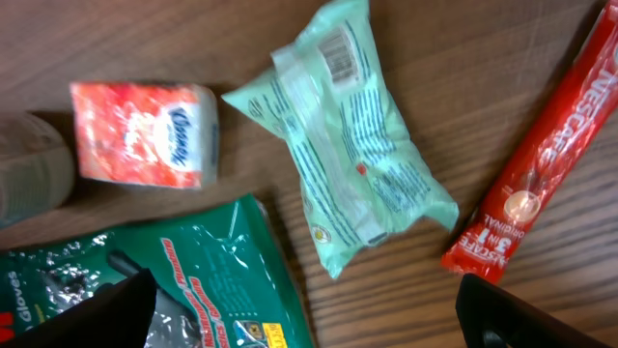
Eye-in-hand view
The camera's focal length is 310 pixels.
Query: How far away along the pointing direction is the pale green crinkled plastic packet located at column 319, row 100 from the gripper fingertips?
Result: I'd say 0.08 meters.
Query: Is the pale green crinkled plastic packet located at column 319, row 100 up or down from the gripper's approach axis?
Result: It's up.
